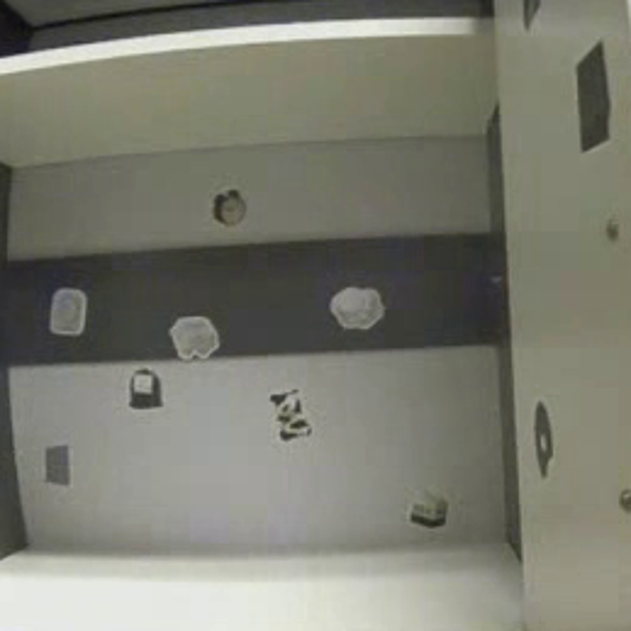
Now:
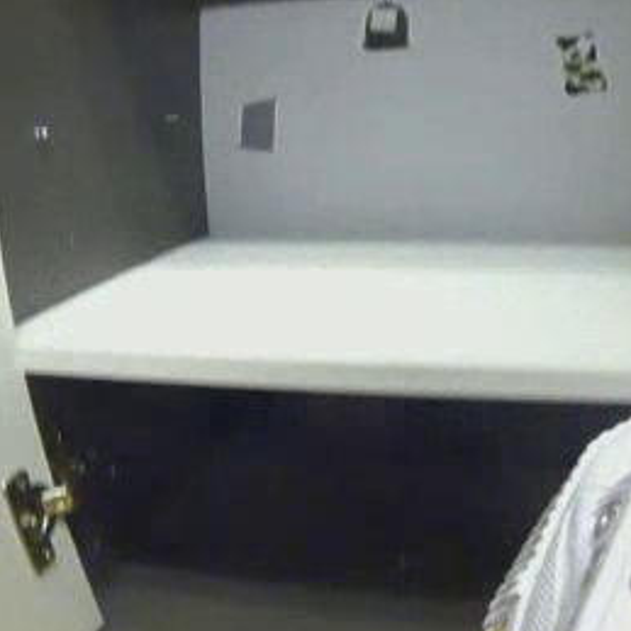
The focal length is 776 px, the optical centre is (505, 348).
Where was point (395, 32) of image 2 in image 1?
[152, 394]
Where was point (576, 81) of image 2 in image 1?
[287, 429]
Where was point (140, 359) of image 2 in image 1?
out of view
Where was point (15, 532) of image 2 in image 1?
out of view
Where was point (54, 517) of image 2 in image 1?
out of view
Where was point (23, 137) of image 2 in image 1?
out of view
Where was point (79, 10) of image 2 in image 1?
out of view
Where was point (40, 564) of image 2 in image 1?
out of view
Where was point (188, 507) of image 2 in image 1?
out of view
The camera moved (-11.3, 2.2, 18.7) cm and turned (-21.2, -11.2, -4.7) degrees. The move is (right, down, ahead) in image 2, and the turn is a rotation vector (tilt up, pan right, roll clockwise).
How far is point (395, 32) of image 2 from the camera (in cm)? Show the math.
Match in image 1: (152, 394)
Lens distortion: too large to triangulate
Depth by eye ≈ 52.0 cm
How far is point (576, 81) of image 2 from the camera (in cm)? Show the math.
Match in image 1: (287, 429)
Lens distortion: too large to triangulate
Depth by eye ≈ 52.6 cm
